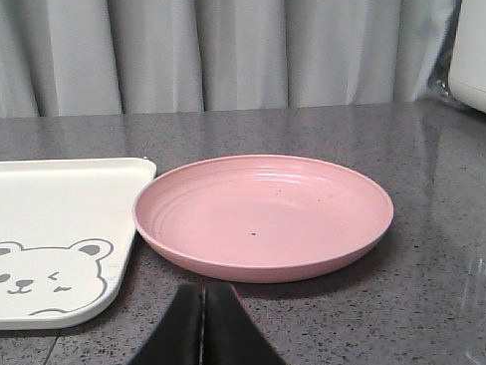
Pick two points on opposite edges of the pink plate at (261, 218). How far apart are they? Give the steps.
True size ≈ 18.5 cm
Edges: (134, 218), (391, 218)
Size in pixels = 391 − 134 = 257 px
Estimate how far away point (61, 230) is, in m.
0.404
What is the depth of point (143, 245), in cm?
38.0
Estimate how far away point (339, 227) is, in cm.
37.8
